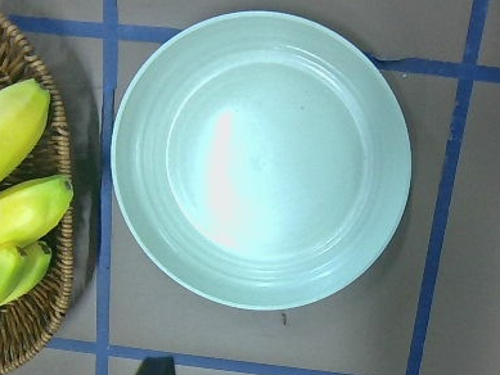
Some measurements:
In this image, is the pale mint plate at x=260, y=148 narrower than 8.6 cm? no
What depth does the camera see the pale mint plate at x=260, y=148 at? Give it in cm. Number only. 41.1
